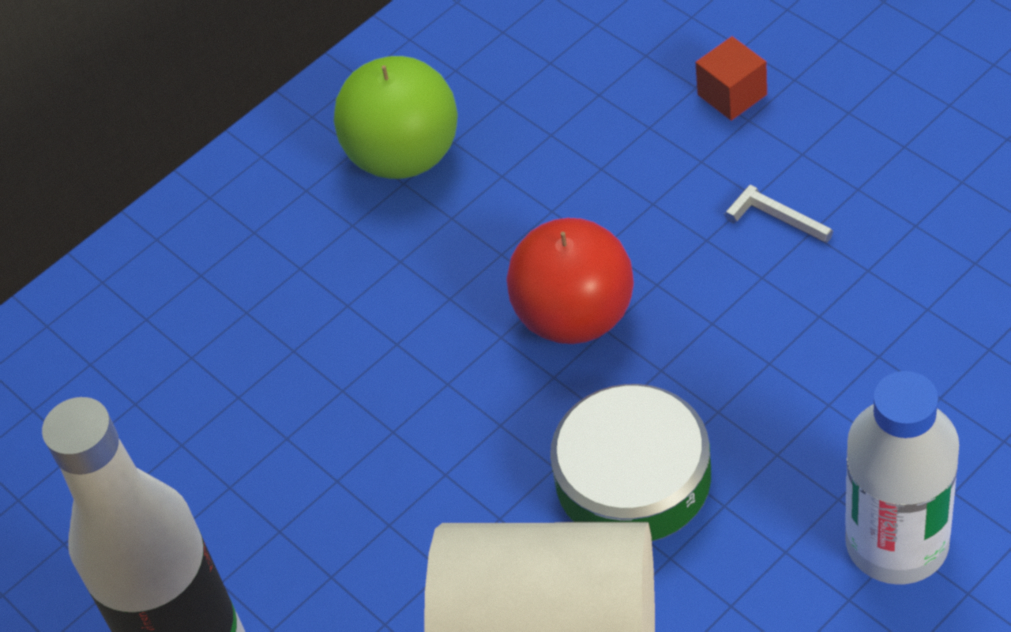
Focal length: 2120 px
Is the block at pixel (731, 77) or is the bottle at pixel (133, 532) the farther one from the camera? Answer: For the block at pixel (731, 77) versus the bottle at pixel (133, 532), the deeper object is the block.
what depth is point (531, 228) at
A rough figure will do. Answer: In this image, the depth of point (531, 228) is roughly 127 cm.
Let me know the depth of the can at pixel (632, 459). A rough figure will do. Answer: The camera is separated from the can at pixel (632, 459) by 112 cm.
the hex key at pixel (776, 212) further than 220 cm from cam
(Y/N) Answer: N.
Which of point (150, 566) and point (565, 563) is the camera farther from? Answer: When point (150, 566) and point (565, 563) are compared by camera distance, the farther is point (150, 566).
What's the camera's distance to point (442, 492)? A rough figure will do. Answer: The distance between the lens and point (442, 492) is 116 cm.
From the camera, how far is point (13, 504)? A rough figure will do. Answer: Point (13, 504) lies at roughly 119 cm from the camera.
